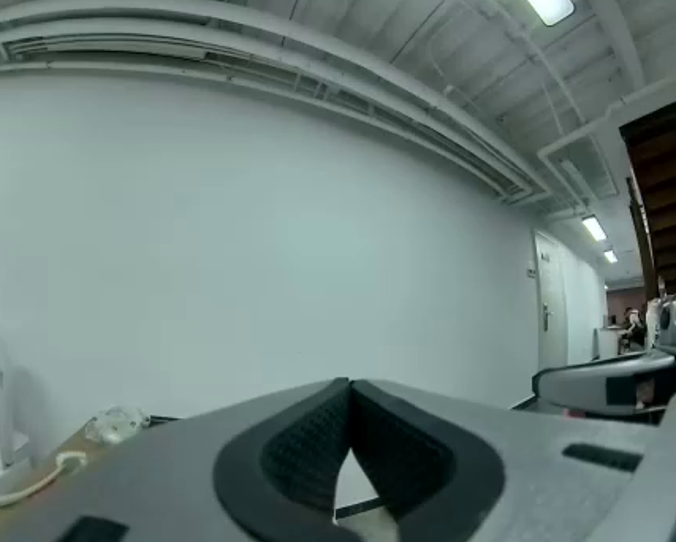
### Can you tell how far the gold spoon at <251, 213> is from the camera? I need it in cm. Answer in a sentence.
I don't see the gold spoon anywhere in the frame.

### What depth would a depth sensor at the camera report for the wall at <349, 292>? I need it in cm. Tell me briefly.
Estimated at 136 cm.

